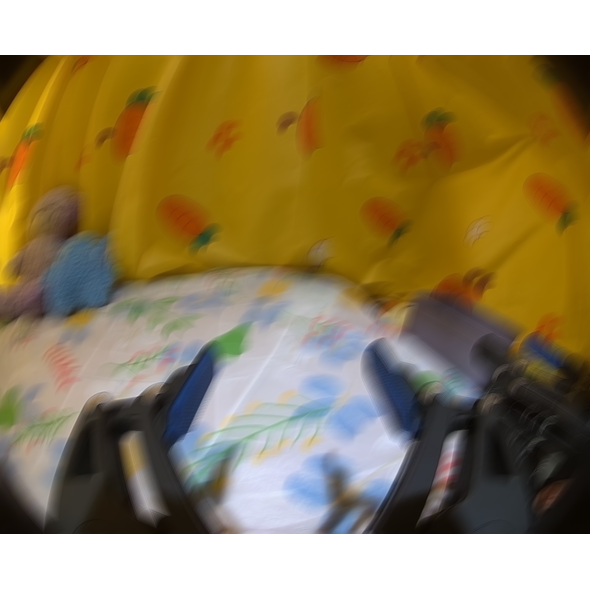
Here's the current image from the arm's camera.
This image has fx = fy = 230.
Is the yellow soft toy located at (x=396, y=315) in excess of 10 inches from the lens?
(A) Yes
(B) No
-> A
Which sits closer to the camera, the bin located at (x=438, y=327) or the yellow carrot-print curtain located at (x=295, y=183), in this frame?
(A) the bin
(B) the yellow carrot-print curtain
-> A
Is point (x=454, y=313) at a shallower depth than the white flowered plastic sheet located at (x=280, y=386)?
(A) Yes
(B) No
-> B
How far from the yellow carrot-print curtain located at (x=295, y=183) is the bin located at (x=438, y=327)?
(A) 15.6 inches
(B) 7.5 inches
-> A
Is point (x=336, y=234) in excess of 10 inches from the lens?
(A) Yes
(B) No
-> A
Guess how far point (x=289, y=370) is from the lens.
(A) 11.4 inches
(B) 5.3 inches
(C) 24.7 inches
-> A
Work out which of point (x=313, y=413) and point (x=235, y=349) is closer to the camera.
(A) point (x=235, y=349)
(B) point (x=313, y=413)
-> B
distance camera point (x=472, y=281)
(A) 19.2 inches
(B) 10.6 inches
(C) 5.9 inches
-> A
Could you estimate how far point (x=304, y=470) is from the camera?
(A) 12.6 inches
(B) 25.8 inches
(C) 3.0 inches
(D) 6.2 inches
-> D
